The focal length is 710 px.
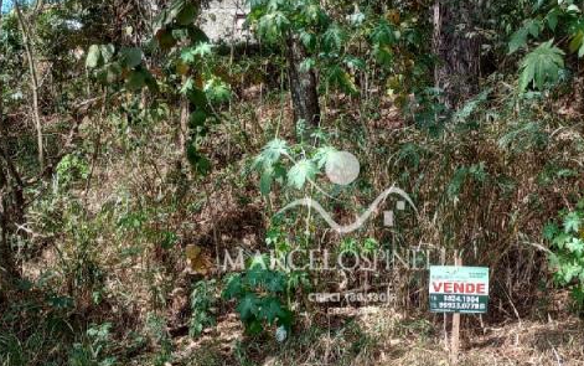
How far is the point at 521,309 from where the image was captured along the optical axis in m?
4.27

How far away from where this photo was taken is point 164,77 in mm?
5160

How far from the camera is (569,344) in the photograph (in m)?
3.89

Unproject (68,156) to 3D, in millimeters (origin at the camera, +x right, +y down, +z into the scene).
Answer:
(-1559, -177, 5124)

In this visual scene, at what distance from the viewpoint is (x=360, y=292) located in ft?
14.7

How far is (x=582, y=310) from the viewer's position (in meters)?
4.06

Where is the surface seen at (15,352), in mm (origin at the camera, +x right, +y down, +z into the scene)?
(-1624, 1003, 4255)

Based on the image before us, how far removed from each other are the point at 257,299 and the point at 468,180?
143cm

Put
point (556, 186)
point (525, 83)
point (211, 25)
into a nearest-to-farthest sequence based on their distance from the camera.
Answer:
point (525, 83) < point (556, 186) < point (211, 25)

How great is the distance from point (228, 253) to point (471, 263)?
66.0 inches

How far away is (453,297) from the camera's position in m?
3.79

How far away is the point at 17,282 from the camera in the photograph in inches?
181

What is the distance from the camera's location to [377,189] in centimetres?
438

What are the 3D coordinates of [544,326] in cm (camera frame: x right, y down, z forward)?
(151, 86, 411)

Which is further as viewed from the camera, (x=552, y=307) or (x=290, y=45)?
(x=290, y=45)

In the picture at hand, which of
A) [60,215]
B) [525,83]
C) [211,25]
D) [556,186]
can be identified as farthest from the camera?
[211,25]

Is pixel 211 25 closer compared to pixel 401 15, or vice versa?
pixel 401 15

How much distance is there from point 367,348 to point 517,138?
1.49m

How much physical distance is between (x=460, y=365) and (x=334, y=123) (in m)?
1.79

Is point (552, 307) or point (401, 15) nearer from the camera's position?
point (552, 307)

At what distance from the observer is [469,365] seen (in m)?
3.81

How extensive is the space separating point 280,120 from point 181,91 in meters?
0.77

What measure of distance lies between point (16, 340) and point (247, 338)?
4.48 feet
